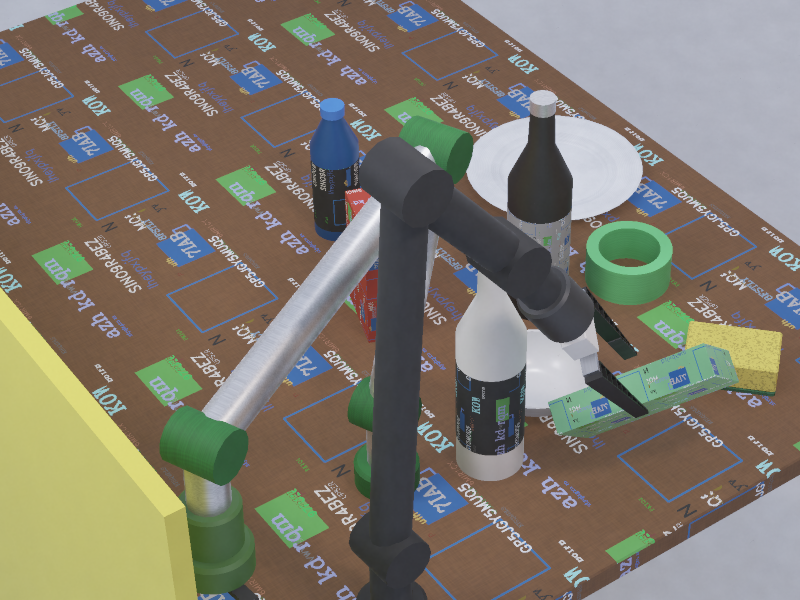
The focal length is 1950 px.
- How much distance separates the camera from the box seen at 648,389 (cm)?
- 203 cm.
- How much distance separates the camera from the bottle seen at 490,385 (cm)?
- 206 cm.
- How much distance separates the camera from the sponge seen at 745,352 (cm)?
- 225 cm.
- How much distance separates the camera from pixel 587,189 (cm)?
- 255 cm.
